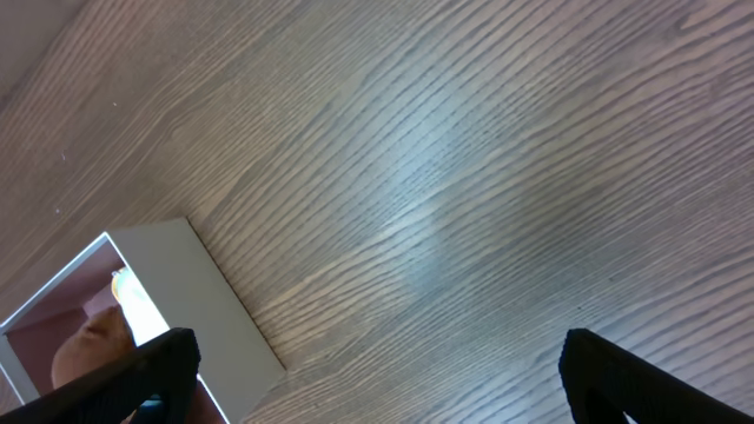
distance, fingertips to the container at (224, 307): 12.3 inches
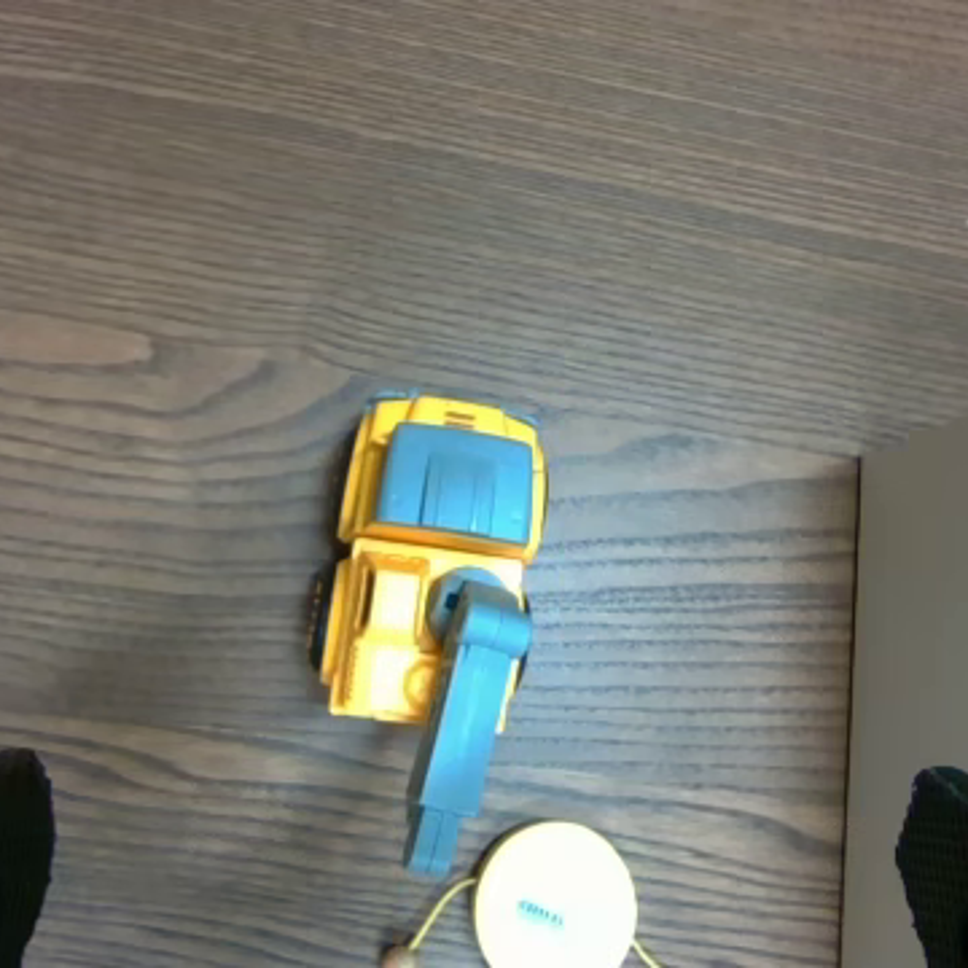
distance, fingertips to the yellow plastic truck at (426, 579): 5.0 inches
